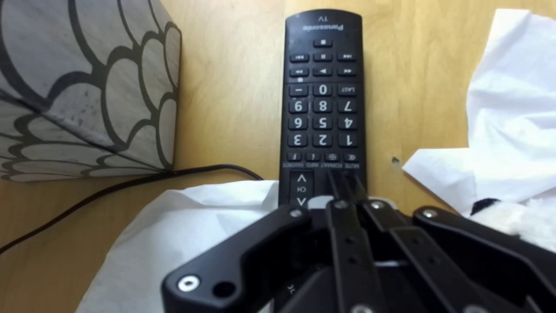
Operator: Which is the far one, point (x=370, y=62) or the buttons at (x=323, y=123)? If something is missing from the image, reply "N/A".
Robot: point (x=370, y=62)
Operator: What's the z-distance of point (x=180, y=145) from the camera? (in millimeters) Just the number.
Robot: 222
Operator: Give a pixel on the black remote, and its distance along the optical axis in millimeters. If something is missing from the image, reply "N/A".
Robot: (x=323, y=78), 198 mm
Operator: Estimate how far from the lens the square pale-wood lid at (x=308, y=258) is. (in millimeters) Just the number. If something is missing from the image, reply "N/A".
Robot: N/A
